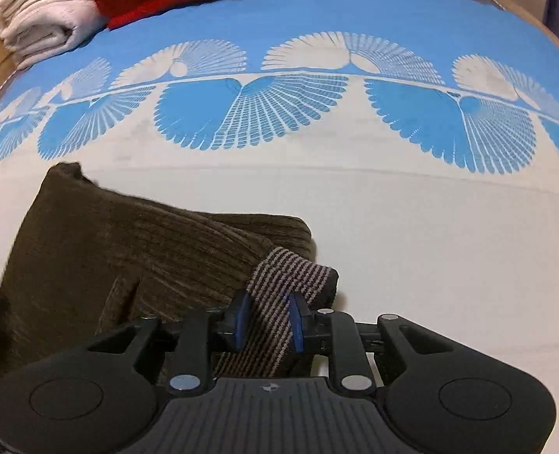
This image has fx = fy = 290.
<question>How far off is the point at (478,102) from whoever took this picture?</question>
<answer>The point at (478,102) sits about 324 mm away.</answer>
<question>Order the point at (482,247) and the point at (27,206) by distance to the camera: which is closest?</question>
<answer>The point at (482,247) is in front.</answer>
<question>Quick one: the point at (425,207) or the point at (478,94), which is farther out from the camera?</question>
<answer>Probably the point at (478,94).</answer>
<question>what is distance between the point at (263,68) and the point at (425,207)</question>
<answer>My estimate is 307 mm.</answer>
